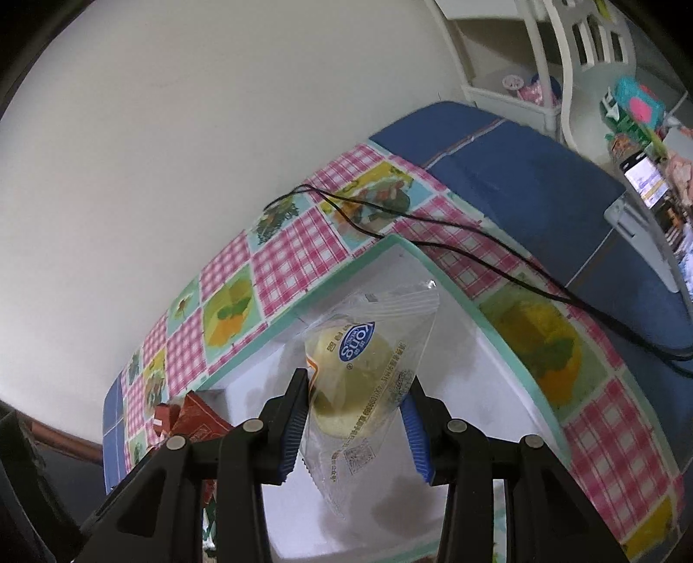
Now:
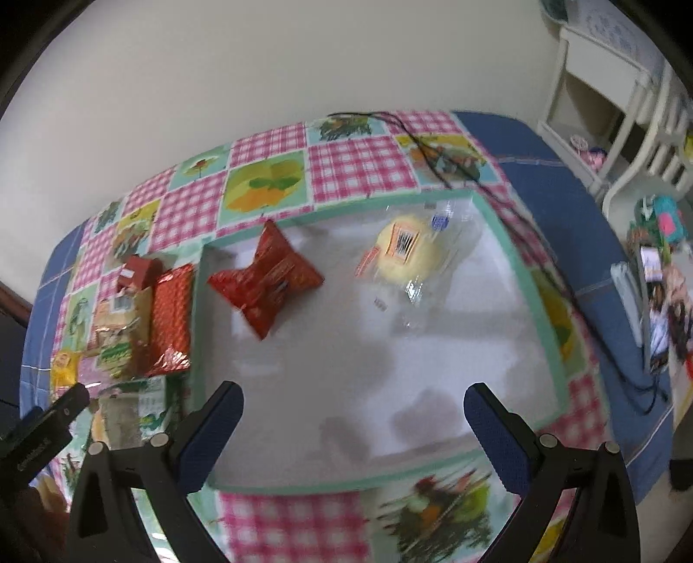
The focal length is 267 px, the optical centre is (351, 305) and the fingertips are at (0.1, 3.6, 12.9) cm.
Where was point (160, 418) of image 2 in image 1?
[208, 529]
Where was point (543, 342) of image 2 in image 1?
[522, 386]
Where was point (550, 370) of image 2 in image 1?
[541, 414]
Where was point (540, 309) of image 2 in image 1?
[502, 348]
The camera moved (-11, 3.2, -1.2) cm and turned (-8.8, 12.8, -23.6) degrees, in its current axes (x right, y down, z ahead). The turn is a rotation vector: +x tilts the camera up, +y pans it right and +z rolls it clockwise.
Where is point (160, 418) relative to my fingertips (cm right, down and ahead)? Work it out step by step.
In image 1: (208, 529)
Lens distortion: too large to triangulate
Depth by eye ≈ 17.4 cm
Right of the camera ≈ -16.7 cm
Down from the camera ≈ 9.9 cm
Offset = (right, down, depth) − fingertips = (-16.7, 9.9, 17.4) − (0.1, 3.6, 12.9) = (-16.8, 6.3, 4.5) cm
Between the fingers? no
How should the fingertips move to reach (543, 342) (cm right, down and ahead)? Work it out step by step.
In image 1: (522, 386)
Lens distortion: too large to triangulate
Depth by eye ≈ 18.2 cm
Right of the camera ≈ 16.2 cm
Down from the camera ≈ 3.1 cm
Offset = (right, down, depth) − fingertips = (16.2, 3.1, 18.2) − (0.1, 3.6, 12.9) = (16.1, -0.5, 5.3) cm
Between the fingers? no
